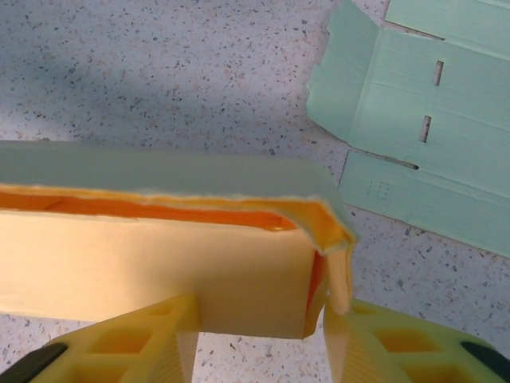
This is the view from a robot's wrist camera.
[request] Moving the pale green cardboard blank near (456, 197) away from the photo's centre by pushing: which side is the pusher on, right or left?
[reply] Left
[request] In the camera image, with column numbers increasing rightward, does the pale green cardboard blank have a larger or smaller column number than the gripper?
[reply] Larger
